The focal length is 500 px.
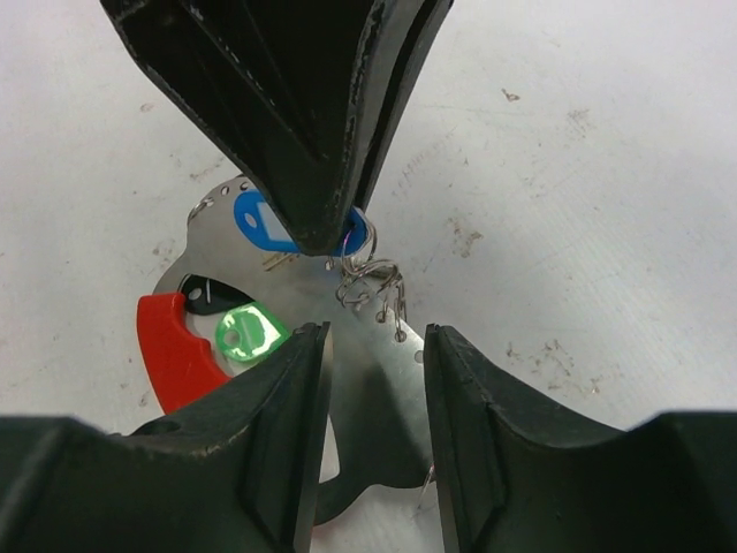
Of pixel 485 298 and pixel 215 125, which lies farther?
pixel 485 298

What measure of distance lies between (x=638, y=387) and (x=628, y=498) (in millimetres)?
176

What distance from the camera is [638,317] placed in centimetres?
20.3

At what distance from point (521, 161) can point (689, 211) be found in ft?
0.265

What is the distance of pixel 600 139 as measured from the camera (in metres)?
0.249

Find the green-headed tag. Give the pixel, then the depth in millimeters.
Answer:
(249,334), 190 millimeters

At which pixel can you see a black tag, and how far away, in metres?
[204,294], 0.202 metres

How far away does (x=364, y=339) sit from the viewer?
0.172 metres

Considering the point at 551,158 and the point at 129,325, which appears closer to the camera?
the point at 129,325

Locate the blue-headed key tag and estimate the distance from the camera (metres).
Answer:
(259, 222), 0.161 metres

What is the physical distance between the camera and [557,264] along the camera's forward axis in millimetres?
216

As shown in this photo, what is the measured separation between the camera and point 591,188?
0.771ft

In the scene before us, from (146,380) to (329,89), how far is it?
0.146 meters

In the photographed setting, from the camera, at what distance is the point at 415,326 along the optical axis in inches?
8.08

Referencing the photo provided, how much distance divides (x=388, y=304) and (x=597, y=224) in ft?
0.381

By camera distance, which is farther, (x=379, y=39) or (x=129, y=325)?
(x=129, y=325)

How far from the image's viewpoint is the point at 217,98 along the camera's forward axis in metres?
0.124

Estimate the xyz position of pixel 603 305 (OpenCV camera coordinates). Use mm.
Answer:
(99, 12, 206)

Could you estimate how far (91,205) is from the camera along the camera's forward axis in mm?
244

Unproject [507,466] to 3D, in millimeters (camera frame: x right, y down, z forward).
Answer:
(17, 23, 59)

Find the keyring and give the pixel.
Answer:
(351,236)
